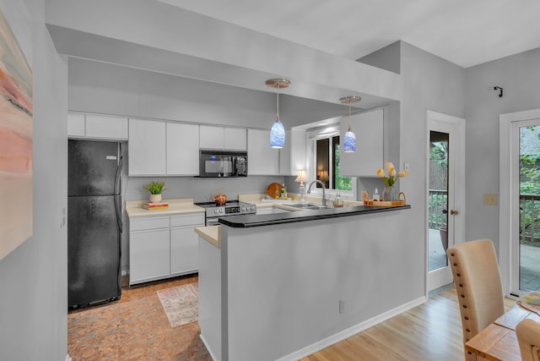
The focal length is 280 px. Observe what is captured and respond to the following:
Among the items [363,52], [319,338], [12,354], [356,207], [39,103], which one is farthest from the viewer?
[363,52]

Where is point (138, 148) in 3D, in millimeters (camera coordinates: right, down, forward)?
(-1725, -421, 3666)

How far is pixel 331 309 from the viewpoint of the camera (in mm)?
2328

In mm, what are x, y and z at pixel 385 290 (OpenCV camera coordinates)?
(1127, 1073, 2729)

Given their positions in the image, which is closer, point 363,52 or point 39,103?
point 39,103

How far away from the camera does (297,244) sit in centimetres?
214

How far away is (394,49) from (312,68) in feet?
4.31

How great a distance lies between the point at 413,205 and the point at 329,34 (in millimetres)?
1994

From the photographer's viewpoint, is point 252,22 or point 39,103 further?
point 252,22

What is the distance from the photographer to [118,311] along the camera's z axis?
2871 mm

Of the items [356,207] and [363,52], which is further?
[363,52]

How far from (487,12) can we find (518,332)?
2743 millimetres

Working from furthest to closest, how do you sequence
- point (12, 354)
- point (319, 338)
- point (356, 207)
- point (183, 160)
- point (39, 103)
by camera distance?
point (183, 160)
point (356, 207)
point (319, 338)
point (39, 103)
point (12, 354)

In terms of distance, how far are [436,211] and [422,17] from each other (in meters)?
2.31

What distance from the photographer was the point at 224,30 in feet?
6.17

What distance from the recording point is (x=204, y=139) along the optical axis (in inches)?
163

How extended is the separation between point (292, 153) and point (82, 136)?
297 cm

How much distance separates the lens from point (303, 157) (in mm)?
4812

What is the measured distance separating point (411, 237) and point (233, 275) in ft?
6.83

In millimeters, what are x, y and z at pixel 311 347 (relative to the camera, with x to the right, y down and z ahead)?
(330, 1320, 2203)

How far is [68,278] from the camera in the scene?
2.84 m

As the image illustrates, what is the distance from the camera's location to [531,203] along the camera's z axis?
313cm

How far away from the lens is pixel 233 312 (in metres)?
1.86
